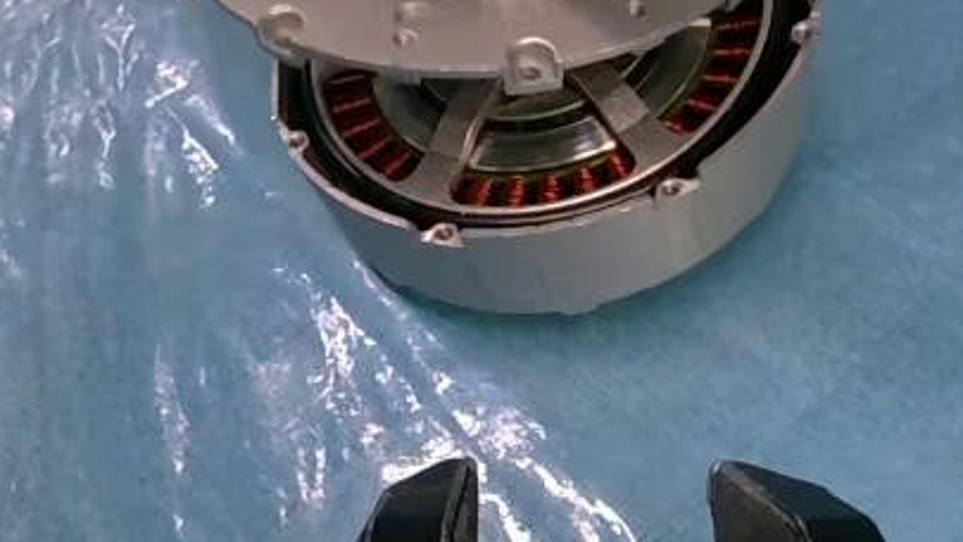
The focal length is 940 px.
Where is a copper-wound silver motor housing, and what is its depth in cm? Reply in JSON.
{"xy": [540, 43], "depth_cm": 12.1}
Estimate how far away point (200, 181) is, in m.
0.189
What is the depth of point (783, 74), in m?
0.139
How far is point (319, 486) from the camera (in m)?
0.158
